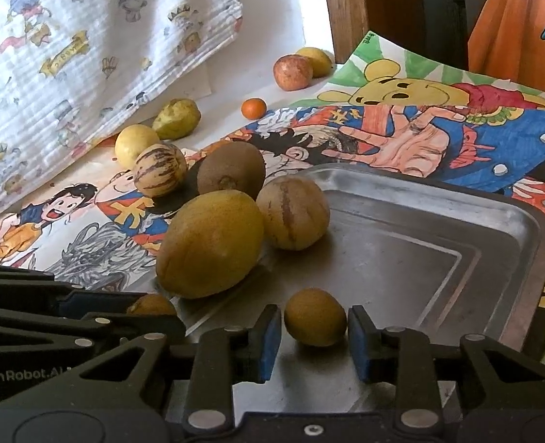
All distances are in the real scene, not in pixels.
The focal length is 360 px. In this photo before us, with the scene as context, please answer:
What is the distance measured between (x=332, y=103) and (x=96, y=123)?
1.044 feet

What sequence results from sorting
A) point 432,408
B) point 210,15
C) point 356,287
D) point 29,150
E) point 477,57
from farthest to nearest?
point 477,57 → point 210,15 → point 29,150 → point 356,287 → point 432,408

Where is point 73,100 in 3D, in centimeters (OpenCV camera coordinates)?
(-24.9, -14.7, 38.3)

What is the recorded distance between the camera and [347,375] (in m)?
0.15

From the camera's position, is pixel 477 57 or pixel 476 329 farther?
pixel 477 57

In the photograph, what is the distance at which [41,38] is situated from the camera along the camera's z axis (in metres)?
0.32

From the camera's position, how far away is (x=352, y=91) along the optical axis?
1.632ft

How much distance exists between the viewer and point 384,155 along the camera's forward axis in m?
0.30

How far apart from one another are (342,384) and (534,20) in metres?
0.70

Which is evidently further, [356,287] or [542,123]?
[542,123]

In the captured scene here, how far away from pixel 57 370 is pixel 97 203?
0.27m

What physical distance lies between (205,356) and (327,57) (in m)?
0.60

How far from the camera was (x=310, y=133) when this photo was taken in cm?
38.7

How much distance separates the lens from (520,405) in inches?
1.87

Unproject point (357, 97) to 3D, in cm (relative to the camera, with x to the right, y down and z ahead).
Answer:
(11.5, -17.4, 47.6)

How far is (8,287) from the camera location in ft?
0.49

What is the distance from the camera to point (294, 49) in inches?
24.58

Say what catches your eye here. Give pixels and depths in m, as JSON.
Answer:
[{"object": "striped melon", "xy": [292, 213], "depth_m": 0.215}, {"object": "tray floor", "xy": [407, 241], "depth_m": 0.210}, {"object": "patterned cloth", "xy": [43, 13], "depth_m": 0.312}]
